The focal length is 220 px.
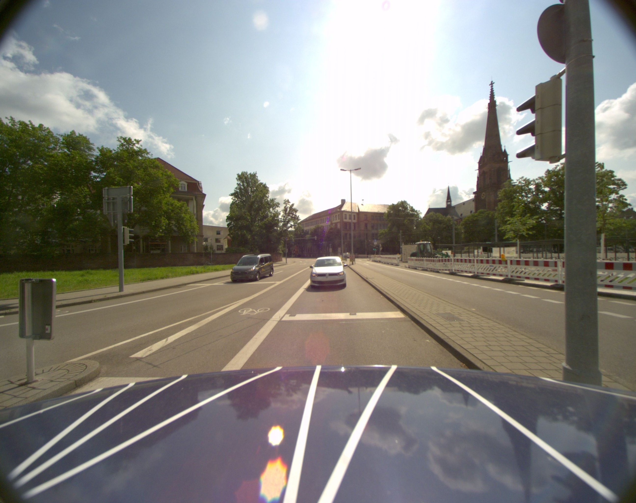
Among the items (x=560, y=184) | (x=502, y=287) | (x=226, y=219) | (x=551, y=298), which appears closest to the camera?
(x=551, y=298)

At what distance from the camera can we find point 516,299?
24.7ft

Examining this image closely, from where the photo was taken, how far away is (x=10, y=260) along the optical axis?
28.1 metres

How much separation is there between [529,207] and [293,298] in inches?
2741

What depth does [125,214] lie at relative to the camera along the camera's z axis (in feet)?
35.7

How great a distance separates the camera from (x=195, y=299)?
9572mm

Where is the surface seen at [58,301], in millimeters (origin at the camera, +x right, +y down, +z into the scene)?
(-10766, 1976, 9216)

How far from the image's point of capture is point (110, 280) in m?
14.5

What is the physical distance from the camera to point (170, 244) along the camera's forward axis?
145ft

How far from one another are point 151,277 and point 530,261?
40.2 m

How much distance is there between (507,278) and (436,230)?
75.8 meters

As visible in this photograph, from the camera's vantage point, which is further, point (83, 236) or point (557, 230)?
point (557, 230)

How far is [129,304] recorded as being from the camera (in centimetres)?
901

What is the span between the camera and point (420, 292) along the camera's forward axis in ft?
29.3

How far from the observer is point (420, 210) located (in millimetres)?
79998

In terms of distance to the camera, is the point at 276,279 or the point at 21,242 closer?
the point at 276,279

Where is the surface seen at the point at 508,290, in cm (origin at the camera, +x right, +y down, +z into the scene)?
(795, 153, 940)

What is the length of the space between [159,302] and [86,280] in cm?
839

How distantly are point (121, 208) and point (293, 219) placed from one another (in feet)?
137

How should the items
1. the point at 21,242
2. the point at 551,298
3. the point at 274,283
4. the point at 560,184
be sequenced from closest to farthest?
the point at 551,298 < the point at 274,283 < the point at 21,242 < the point at 560,184

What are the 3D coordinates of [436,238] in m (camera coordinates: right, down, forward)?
(41.90, -5.47, 79.59)

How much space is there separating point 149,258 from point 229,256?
1183cm

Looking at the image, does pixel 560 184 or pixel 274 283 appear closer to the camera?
pixel 274 283
